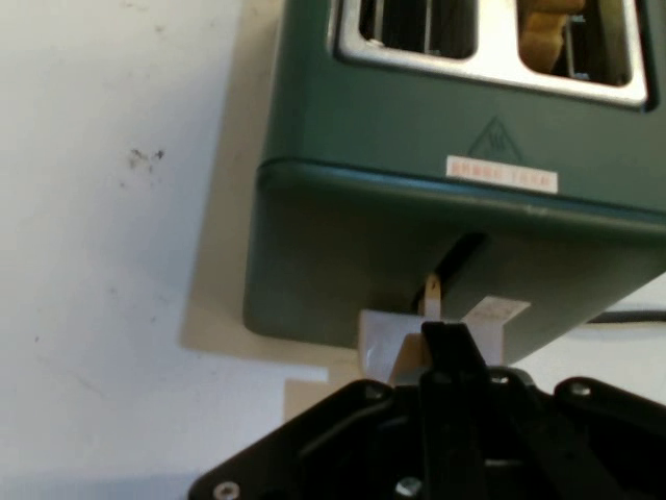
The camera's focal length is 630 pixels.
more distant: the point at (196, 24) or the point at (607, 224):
the point at (196, 24)
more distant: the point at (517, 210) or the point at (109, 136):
the point at (109, 136)
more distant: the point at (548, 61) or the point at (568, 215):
the point at (548, 61)
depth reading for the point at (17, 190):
320 millimeters
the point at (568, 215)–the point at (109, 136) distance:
254 millimeters
